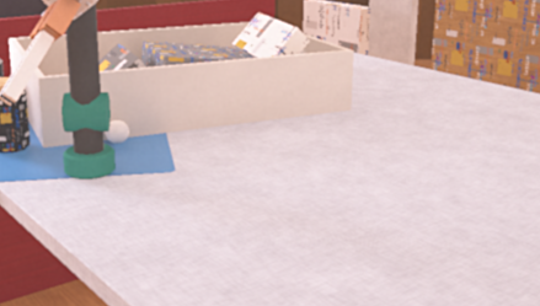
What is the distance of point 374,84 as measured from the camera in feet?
5.59

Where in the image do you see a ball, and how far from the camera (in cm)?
(117, 132), 124.4 cm

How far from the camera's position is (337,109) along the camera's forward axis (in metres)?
1.47

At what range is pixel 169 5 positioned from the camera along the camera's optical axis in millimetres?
2064

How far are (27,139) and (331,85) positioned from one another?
57.9cm

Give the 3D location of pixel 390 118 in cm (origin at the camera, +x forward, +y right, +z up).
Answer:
(143.8, 23.1, 6.7)

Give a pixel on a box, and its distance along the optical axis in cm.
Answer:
(270,38), 147.6 cm

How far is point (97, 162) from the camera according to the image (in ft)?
3.60

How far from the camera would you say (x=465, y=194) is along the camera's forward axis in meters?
1.08

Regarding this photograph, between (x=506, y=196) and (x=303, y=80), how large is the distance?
48.1cm

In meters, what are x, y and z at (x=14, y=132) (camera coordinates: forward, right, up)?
(1.198, -0.417, 0.034)

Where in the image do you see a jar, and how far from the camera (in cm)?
[6, 119], 118.7 cm

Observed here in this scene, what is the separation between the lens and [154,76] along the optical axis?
1287 mm

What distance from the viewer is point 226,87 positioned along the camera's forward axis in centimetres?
135.4

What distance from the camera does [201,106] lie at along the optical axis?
1.34 m
